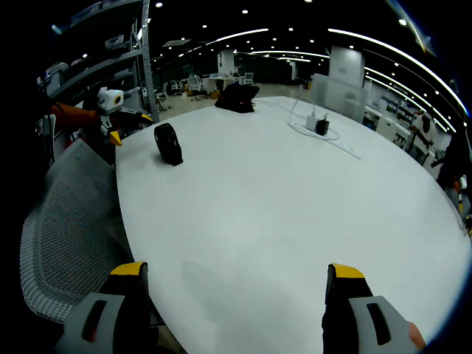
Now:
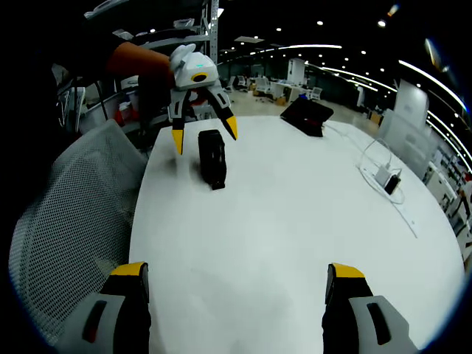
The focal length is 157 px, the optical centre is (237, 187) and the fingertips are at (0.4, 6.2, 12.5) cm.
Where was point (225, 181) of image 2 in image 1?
[182, 157]
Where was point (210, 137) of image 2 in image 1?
[163, 128]
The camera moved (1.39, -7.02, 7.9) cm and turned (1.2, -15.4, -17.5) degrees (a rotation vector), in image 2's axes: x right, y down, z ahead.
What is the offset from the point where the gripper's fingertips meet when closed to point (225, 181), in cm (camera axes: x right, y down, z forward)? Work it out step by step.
In image 1: (182, 157)
Lens distortion: too large to triangulate
Estimated depth ≈ 28.8 cm
Right of the camera = (x − centre x) × depth ÷ focal length = (225 − 237) × 28.8 ÷ 157 = -2.2 cm
Down from the camera = (y − centre y) × depth ÷ focal length = (181 − 187) × 28.8 ÷ 157 = -1.1 cm
From the fingertips = (right, down, depth) − fingertips = (-2.2, -1.1, 28.8) − (0.4, 6.2, 12.5) = (-2.6, -7.3, 16.3) cm
Between the fingers? no
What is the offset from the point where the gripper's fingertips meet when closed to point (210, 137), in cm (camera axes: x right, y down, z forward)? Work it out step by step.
In image 1: (163, 128)
Lens distortion: too large to triangulate
Estimated depth ≈ 27.3 cm
Right of the camera ≈ -4.9 cm
Down from the camera ≈ -9.1 cm
From the fingertips = (right, down, depth) − fingertips = (-4.9, -9.1, 27.3) − (0.4, 6.2, 12.5) = (-5.3, -15.3, 14.8) cm
Between the fingers? no
